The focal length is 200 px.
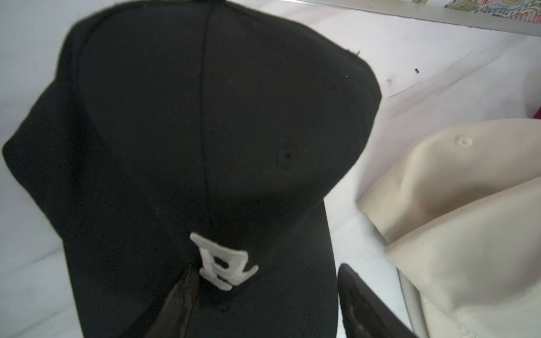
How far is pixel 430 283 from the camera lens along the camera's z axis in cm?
14.9

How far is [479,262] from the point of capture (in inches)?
4.95

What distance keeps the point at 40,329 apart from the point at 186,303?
0.106m

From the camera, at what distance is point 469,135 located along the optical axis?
14.2 cm

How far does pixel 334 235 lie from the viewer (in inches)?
6.38

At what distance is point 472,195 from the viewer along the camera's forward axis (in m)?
0.134

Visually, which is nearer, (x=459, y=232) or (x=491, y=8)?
(x=459, y=232)

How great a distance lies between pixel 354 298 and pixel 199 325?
0.325ft

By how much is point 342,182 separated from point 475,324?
0.400 ft

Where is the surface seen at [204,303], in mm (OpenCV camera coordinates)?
(-41, 79, 125)

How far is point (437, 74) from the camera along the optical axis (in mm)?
214

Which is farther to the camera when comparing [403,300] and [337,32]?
[337,32]

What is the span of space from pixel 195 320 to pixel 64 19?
222 millimetres

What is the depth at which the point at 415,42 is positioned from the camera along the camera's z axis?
21.4cm

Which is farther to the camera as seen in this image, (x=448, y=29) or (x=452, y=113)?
(x=448, y=29)

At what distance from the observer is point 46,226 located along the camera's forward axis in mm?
121

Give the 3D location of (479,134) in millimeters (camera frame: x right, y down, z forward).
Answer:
(147, -23, 139)

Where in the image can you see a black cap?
(203, 130)
